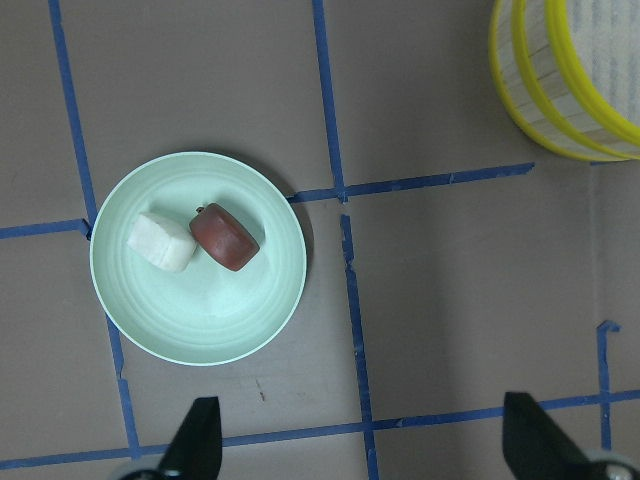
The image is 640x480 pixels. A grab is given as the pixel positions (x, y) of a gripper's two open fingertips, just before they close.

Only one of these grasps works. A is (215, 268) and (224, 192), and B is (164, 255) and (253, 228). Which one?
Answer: A

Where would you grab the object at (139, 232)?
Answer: [[182, 206], [185, 279]]

